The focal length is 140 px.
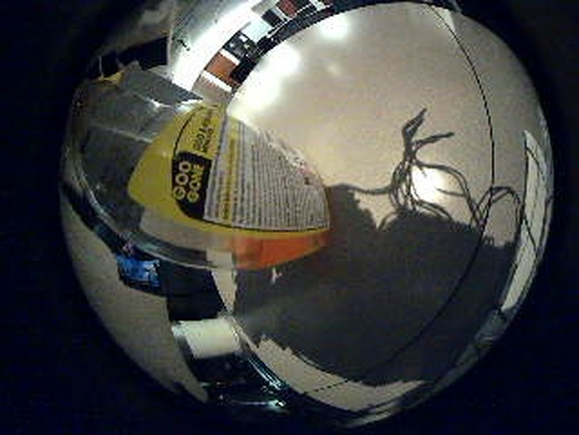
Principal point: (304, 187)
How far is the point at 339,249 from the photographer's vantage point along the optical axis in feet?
0.268

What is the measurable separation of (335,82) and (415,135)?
0.114 m

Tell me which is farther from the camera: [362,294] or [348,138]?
[348,138]

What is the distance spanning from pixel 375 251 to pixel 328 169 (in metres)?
0.066

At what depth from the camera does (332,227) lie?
9.0 centimetres

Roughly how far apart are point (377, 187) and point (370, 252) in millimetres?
40

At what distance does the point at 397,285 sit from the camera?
2.12 inches

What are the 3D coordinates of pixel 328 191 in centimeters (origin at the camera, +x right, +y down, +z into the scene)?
(1.5, 0.7, 10.0)

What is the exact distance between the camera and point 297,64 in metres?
0.228

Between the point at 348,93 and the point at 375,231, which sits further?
the point at 348,93

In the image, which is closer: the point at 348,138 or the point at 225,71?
the point at 348,138

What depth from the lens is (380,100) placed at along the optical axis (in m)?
0.095

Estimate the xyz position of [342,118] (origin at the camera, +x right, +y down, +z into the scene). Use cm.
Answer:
(3.1, -5.6, 11.3)

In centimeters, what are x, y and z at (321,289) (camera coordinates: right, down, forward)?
(0.9, 7.3, 7.8)

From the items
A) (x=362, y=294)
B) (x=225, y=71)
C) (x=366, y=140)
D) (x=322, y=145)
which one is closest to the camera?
(x=362, y=294)

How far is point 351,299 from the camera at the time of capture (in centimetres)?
6.4

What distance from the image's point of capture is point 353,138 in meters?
0.101

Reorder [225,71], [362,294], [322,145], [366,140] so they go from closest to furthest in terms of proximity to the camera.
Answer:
[362,294]
[366,140]
[322,145]
[225,71]

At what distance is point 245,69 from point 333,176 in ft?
7.502

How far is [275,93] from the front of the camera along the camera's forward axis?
0.749ft

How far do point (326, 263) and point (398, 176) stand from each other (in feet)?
0.238

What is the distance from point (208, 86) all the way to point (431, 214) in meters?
4.655

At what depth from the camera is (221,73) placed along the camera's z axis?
3.109 meters
